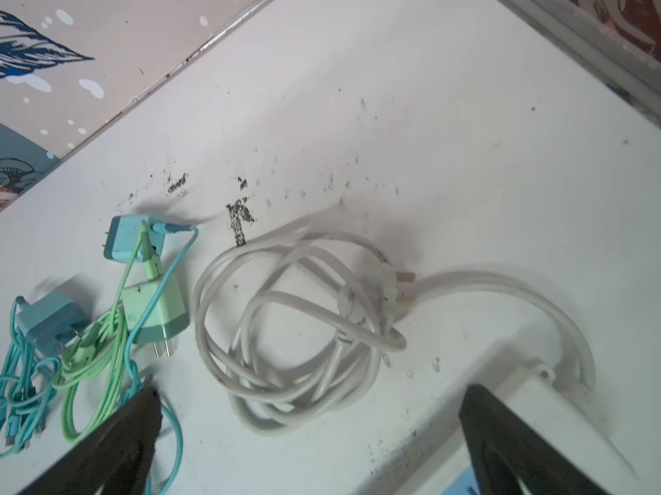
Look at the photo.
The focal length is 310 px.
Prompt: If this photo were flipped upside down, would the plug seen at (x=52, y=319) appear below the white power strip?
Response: yes

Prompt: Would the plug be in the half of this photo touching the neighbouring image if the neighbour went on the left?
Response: yes

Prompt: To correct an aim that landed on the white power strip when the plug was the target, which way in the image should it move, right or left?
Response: left

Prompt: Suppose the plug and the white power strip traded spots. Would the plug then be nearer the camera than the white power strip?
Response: yes

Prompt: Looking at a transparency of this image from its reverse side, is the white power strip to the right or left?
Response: left

